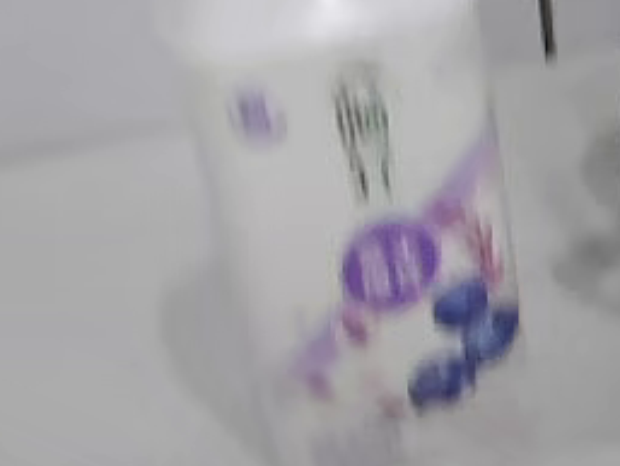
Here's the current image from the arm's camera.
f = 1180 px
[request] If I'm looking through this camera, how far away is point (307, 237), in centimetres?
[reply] 21 cm
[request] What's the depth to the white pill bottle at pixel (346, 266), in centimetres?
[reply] 22 cm
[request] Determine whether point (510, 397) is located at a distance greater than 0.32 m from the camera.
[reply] no
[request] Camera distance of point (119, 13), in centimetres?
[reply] 39 cm
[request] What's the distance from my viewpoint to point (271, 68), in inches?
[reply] 8 in
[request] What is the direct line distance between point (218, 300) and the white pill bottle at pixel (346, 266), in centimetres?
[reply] 10 cm
